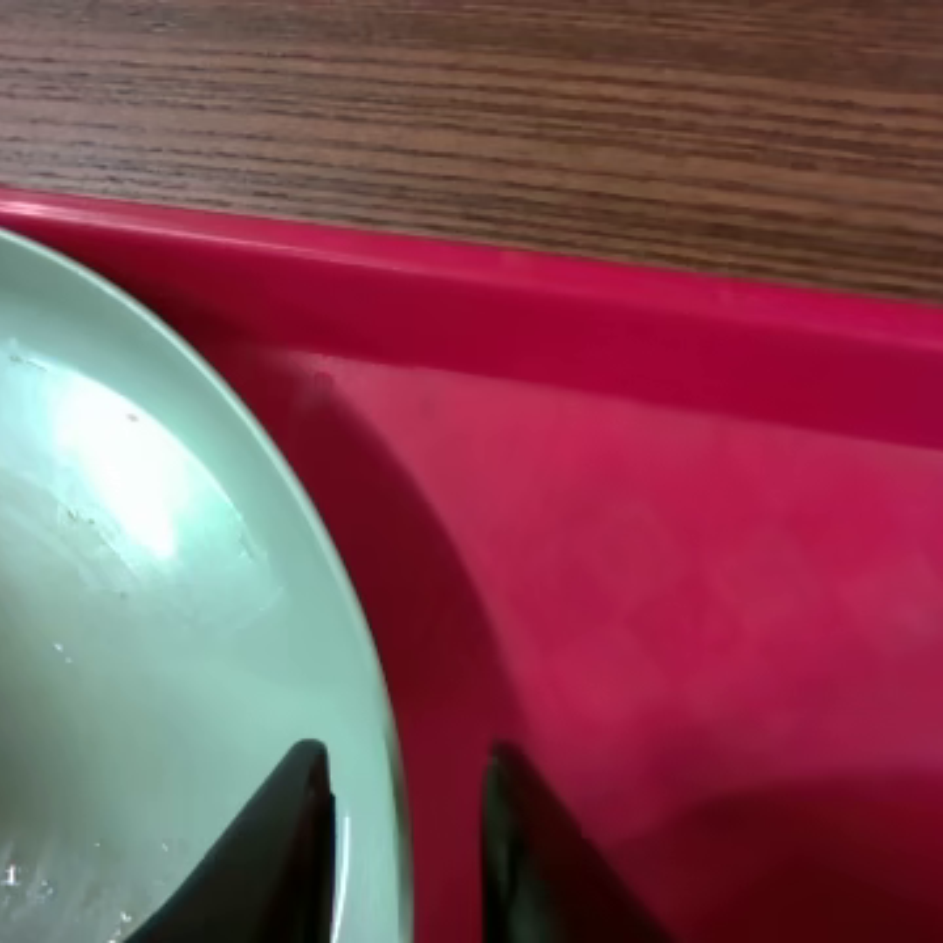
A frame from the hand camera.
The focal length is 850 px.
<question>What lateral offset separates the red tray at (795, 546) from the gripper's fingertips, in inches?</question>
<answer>2.1 in to the right.</answer>
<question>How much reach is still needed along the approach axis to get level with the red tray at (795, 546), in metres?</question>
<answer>0.029 m.</answer>
